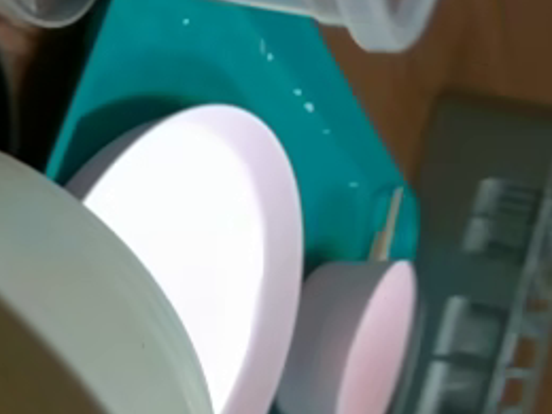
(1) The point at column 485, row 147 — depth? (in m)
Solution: 0.564 m.
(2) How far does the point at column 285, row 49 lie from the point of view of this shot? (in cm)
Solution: 31.4 cm.
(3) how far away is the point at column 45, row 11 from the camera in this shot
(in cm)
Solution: 18.7 cm.
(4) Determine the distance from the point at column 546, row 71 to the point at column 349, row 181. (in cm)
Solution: 46.5 cm.
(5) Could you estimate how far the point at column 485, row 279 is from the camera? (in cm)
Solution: 54.3 cm.
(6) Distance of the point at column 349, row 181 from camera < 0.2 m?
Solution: No.
